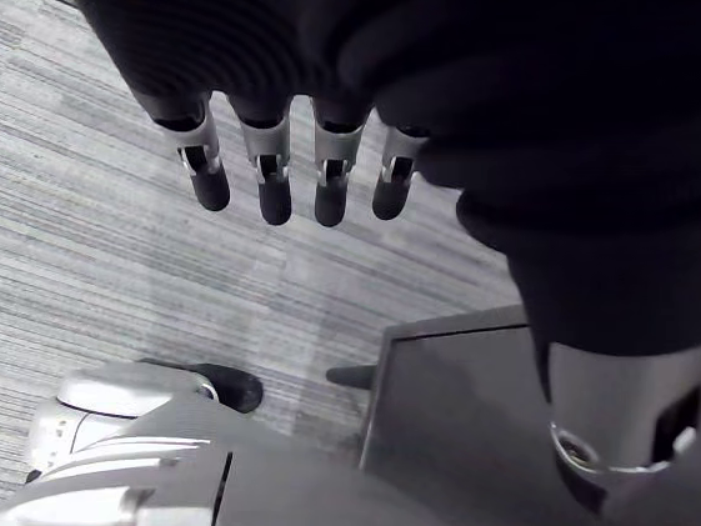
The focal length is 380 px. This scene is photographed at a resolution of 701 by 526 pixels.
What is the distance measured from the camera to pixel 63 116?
0.544 metres

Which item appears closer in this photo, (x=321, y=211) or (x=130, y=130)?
(x=321, y=211)

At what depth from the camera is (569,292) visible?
0.061 metres

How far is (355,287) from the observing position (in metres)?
0.661

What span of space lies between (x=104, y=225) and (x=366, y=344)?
444 mm

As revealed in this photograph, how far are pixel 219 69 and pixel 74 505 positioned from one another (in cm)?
13.9

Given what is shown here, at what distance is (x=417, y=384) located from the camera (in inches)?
12.37

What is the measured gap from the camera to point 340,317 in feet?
2.099

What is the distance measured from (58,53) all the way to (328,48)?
0.719 meters

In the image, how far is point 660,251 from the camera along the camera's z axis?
0.160ft

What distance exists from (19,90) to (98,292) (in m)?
0.309

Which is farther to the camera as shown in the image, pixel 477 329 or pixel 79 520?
pixel 477 329

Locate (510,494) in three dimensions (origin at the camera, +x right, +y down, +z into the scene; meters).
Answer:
(0.084, 0.122, 0.195)

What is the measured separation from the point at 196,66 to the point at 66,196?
0.601m

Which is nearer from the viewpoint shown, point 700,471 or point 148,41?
point 148,41

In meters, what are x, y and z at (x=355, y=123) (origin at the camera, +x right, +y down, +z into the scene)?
(0.001, -0.037, 0.100)

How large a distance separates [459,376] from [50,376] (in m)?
0.527

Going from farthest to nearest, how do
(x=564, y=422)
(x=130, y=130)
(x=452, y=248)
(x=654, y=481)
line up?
1. (x=452, y=248)
2. (x=130, y=130)
3. (x=654, y=481)
4. (x=564, y=422)

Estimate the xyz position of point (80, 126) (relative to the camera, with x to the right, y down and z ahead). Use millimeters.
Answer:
(-396, -199, 550)

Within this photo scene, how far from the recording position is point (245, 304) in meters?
0.589

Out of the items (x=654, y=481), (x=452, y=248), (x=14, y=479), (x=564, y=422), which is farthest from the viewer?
(x=452, y=248)

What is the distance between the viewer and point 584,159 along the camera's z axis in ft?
0.153

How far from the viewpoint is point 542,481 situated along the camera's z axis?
0.182 m
